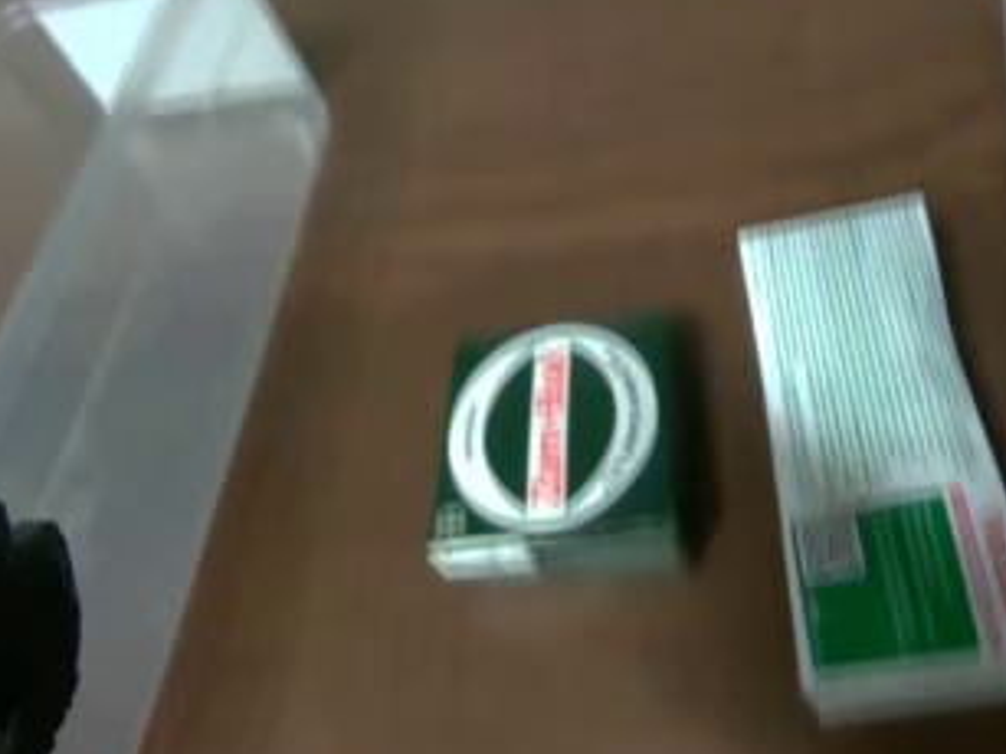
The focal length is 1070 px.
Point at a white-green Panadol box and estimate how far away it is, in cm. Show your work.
Pixel: (919, 611)
Opposite edges: (778, 474), (986, 444)
Span in the image = sqrt((986 - 778)**2 + (474 - 444)**2) = 210 px
Real span ~ 4.6 cm
Depth = focal length * real span / span in the image = 1070 * 4.6 / 210 = 23.4 cm
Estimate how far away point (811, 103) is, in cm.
34.8
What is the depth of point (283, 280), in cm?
36.1
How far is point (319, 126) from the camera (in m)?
0.403
